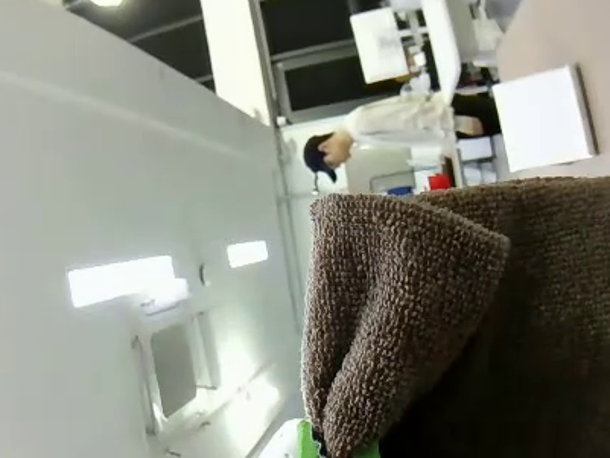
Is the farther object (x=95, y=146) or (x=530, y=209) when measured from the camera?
(x=95, y=146)

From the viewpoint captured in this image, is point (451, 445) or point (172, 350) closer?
point (451, 445)

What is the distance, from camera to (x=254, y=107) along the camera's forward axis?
5.891 meters

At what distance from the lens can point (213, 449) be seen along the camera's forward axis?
3.379 m

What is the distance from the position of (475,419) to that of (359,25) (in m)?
5.328

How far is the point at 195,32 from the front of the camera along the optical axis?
5813 millimetres

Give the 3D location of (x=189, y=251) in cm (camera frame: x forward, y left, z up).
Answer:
(361.9, 76.2, -14.6)

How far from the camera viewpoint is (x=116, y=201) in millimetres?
2874

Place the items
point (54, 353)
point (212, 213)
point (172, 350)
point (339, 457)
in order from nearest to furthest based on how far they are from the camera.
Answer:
point (339, 457)
point (54, 353)
point (172, 350)
point (212, 213)

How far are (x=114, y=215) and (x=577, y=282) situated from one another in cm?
290.3

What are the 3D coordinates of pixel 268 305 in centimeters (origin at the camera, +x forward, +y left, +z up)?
(496.5, 32.4, -68.3)

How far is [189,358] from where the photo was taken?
332.2cm

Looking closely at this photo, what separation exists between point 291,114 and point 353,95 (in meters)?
0.747

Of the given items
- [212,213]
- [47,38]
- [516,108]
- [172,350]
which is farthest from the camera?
[212,213]

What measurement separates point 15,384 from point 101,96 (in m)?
1.689

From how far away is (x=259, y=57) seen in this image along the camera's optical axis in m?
5.882

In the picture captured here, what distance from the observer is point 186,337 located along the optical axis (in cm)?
334.6

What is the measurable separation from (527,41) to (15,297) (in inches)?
78.68

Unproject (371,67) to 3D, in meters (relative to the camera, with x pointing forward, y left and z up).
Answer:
(5.068, -0.649, 1.513)

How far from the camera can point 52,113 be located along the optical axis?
2448 mm

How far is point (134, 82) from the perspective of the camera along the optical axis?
3300mm

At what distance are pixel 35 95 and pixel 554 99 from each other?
2384mm

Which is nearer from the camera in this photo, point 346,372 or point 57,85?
point 346,372
